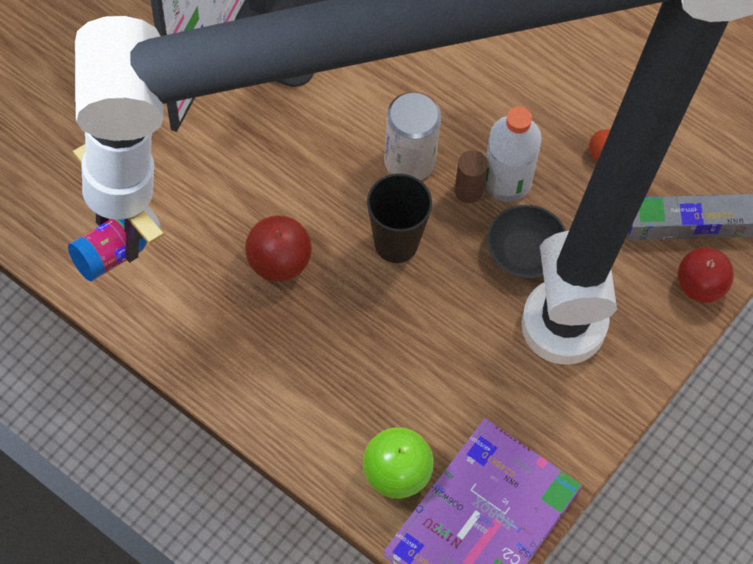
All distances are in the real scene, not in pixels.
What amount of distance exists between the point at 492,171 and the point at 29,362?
119.0 centimetres

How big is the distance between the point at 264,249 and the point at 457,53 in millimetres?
412

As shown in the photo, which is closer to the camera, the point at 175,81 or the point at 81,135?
the point at 175,81

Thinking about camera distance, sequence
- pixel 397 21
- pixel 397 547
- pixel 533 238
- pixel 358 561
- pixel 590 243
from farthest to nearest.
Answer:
pixel 358 561, pixel 533 238, pixel 397 547, pixel 590 243, pixel 397 21

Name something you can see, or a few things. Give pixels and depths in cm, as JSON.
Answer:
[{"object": "bottle", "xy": [512, 155], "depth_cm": 221.2}, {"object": "cup", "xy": [399, 211], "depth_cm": 226.8}]

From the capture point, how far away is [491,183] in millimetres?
2294

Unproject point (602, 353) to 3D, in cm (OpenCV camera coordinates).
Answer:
(27.7, 8.8, 223.1)

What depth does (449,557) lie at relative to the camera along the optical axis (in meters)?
2.10

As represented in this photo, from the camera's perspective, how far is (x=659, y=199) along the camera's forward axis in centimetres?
227.9

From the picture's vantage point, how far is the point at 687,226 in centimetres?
226.8

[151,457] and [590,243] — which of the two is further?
[151,457]

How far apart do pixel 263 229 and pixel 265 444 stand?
0.26m

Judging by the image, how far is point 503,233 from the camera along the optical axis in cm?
228.8

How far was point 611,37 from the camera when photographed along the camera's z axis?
2.42 m

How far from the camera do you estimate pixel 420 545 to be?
210.2 centimetres

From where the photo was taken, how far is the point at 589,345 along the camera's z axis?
7.208ft

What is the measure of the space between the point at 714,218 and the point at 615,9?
761 mm

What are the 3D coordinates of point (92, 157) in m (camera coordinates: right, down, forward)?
(-0.274, -0.120, 1.763)
